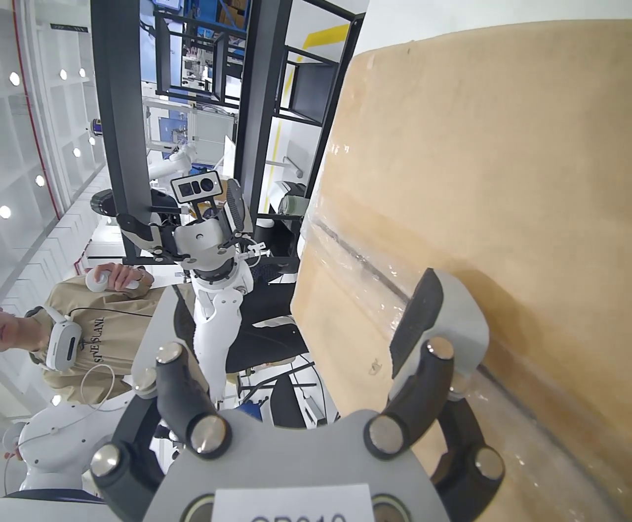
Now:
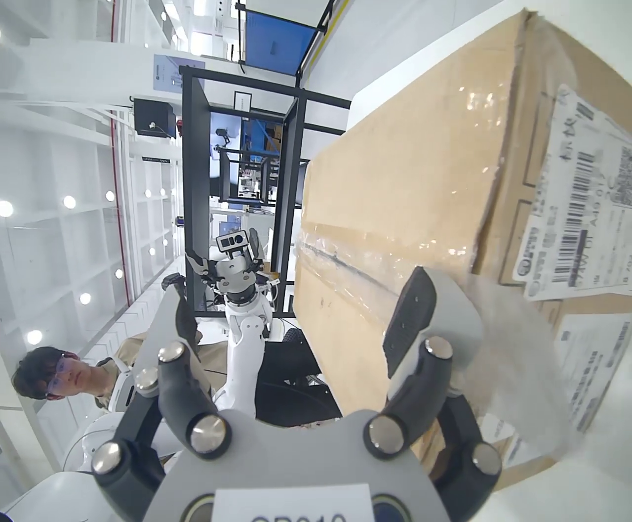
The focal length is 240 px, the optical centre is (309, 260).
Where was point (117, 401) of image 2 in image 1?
[55, 355]
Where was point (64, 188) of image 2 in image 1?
out of view
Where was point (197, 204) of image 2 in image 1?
[121, 103]
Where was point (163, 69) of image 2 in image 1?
out of view
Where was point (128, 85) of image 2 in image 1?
out of view
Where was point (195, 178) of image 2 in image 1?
[115, 59]
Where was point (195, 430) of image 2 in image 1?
on the gripper
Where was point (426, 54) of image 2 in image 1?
out of view
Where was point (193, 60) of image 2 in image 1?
out of view
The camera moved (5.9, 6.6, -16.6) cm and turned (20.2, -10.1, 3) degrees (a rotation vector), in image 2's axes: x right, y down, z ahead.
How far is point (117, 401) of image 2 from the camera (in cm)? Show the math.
In image 1: (55, 355)
Lens distortion: too large to triangulate
Depth by eye ≈ 78.7 cm
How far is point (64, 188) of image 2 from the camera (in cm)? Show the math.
In image 1: out of view, so can't triangulate
Depth by eye ≈ 341.9 cm
